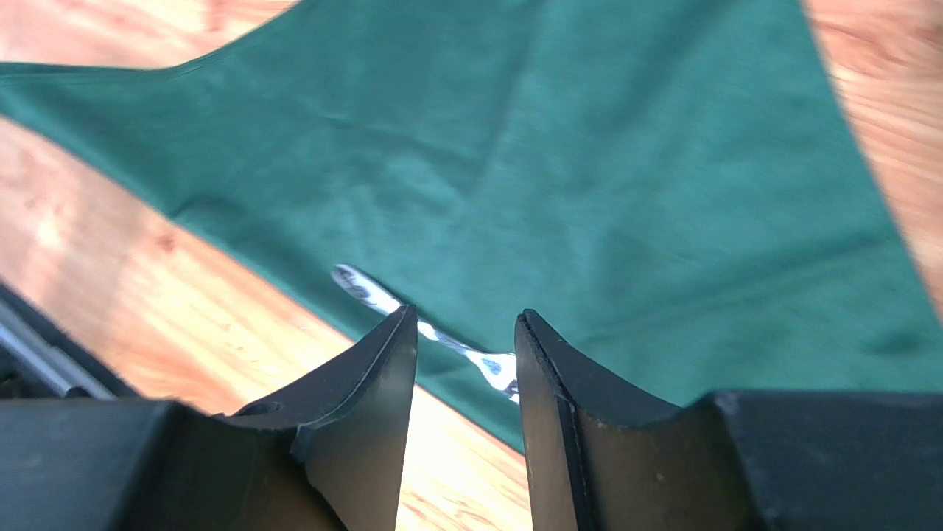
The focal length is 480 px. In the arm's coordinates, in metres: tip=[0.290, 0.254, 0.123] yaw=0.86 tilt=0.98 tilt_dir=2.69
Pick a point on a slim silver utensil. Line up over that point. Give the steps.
Slim silver utensil: pixel (496, 363)
Spot straight below the gripper: (537, 305)
Gap right in the image ≈ -0.024 m
Gap up in the image ≈ -0.031 m
Image right, in the arm's axes = (cos(yaw), sin(yaw)) = (cos(0.86), sin(0.86)) = (0.652, 0.758)
Image up, in the arm's axes = (-sin(yaw), cos(yaw)) = (-0.758, 0.652)
Move = gap right × image right + gap up × image up = -0.024 × (0.652, 0.758) + (-0.031) × (-0.758, 0.652) = (0.008, -0.038) m
Goal = tip + move = (0.290, 0.254) + (0.008, -0.038) = (0.298, 0.216) m
Distance to move = √(0.008² + (-0.038)²) = 0.039 m
Lined up to begin with (within 0.02 m)? 0.039 ≥ 0.02, so no
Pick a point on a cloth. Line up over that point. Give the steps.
Cloth: pixel (577, 159)
Spot straight below the gripper: (537, 305)
Gap right in the image ≈ 0.023 m
Gap up in the image ≈ 0.073 m
Image right, in the arm's axes = (cos(yaw), sin(yaw)) = (cos(0.86), sin(0.86)) = (0.652, 0.758)
Image up, in the arm's axes = (-sin(yaw), cos(yaw)) = (-0.758, 0.652)
Move = gap right × image right + gap up × image up = 0.023 × (0.652, 0.758) + 0.073 × (-0.758, 0.652) = (-0.040, 0.065) m
Goal = tip + move = (0.290, 0.254) + (-0.040, 0.065) = (0.250, 0.319) m
Distance to move = √((-0.040)² + 0.065²) = 0.076 m
Lined up to begin with (within 0.02 m)? 0.076 ≥ 0.02, so no
